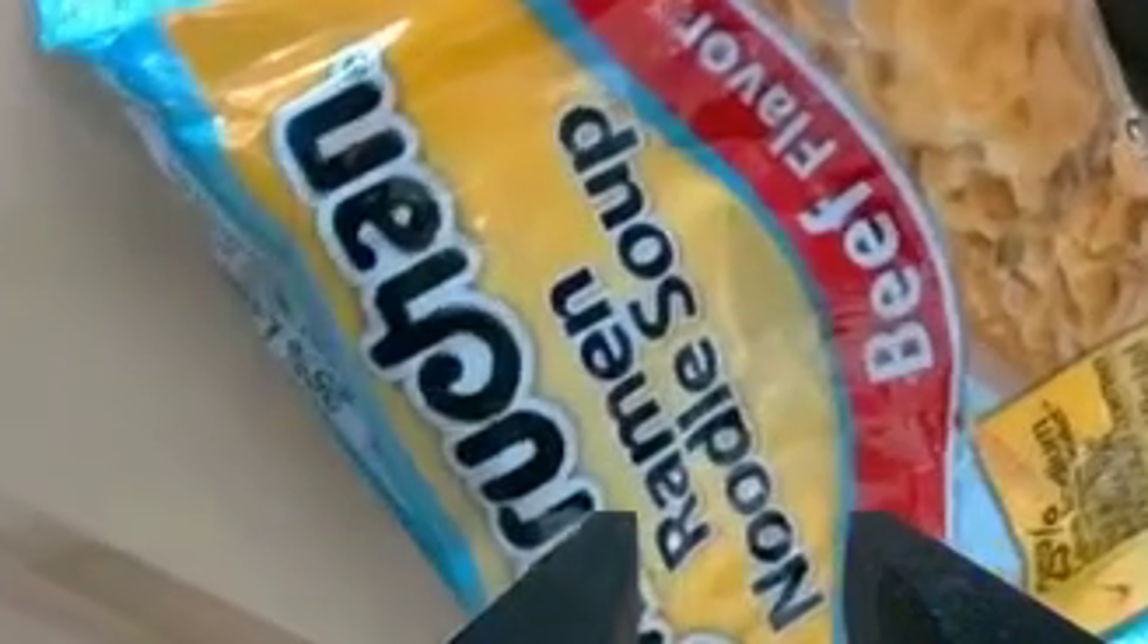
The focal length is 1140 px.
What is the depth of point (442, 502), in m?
0.124
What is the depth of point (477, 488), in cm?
12.4
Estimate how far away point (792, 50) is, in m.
0.126
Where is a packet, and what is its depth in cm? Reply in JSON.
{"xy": [638, 124], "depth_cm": 12.4}
